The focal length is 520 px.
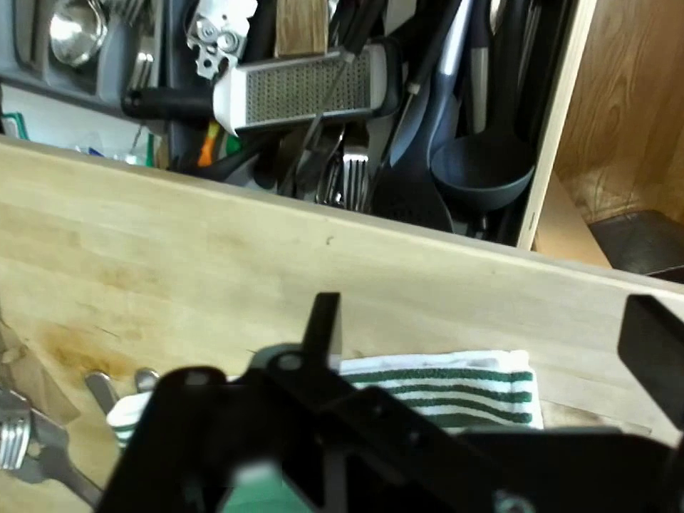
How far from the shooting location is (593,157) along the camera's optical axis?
1105 millimetres

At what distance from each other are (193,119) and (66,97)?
0.546 feet

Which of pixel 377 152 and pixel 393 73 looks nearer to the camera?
pixel 393 73

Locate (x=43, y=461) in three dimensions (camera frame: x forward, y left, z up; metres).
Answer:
(0.491, 0.267, -0.184)

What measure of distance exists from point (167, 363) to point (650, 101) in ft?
3.53

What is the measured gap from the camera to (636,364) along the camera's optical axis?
0.14 m

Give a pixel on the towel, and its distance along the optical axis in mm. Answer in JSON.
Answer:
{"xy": [447, 388], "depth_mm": 341}

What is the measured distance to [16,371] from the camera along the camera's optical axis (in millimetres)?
461

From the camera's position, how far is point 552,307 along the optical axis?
31.9 centimetres

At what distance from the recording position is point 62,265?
1.373 feet

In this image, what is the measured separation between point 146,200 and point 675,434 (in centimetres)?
38.6

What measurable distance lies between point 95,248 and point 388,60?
26.9cm

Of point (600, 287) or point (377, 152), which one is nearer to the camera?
point (600, 287)

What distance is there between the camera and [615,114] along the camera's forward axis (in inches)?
42.12

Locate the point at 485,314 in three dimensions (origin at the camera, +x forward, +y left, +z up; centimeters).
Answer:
(33.3, -9.3, -3.8)

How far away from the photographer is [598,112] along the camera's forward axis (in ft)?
3.54

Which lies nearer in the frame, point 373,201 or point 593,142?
point 373,201

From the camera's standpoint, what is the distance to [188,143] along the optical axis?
52.2cm
